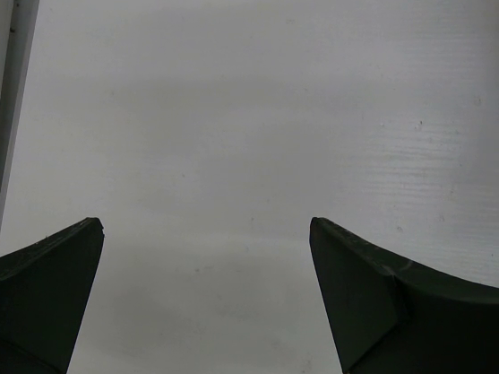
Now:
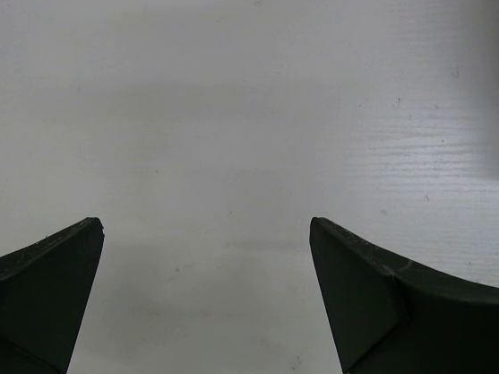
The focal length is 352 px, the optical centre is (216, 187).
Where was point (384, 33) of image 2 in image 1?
[410, 59]
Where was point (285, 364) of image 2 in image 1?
[296, 367]
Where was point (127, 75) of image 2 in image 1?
[160, 82]
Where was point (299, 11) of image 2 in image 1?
[329, 32]
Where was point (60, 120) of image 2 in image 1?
[93, 121]
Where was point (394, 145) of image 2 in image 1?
[413, 166]
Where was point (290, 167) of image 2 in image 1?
[312, 180]
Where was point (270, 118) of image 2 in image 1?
[295, 133]
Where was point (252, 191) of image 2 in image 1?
[274, 200]
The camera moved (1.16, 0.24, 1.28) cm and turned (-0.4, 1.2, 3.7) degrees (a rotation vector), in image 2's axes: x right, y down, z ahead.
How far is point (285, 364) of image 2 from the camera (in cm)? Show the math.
Match in image 1: (296, 367)
Lens distortion: small
Corrected for the turn = (296, 367) rotated by (0.4, -1.2, -3.7) degrees = (299, 358)
Parallax in x = 299 - 285 = 14 px
Pixels from centre = 299 - 216 = 83 px
Depth = (focal length · move right - pixels from centre · move ahead) / parallax = (352 · 1.16 - 83 · 1.28) / 14 = (408.32 - 106.24) / 14 = 302.08 / 14 = 21.6 cm
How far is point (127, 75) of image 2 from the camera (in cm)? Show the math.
Match in image 1: (160, 82)
Lens distortion: small
Corrected for the turn = (160, 82) rotated by (0.4, -1.2, -3.7) degrees = (146, 83)
Parallax in x = 146 - 127 = 19 px
Pixels from centre = 146 - 216 = -70 px
Depth = (focal length · move right - pixels from centre · move ahead) / parallax = (352 · 1.16 - (-70) · 1.28) / 19 = (408.32 - (-89.6)) / 19 = 497.92 / 19 = 26.2 cm
